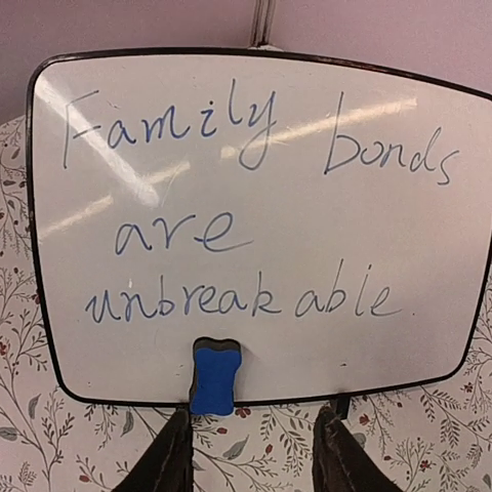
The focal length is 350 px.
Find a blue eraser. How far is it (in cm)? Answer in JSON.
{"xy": [217, 358], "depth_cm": 26.2}
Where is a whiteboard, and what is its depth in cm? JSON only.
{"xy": [292, 205], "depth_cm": 25.8}
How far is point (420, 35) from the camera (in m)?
0.41
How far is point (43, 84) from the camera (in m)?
0.21
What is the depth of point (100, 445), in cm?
28.0
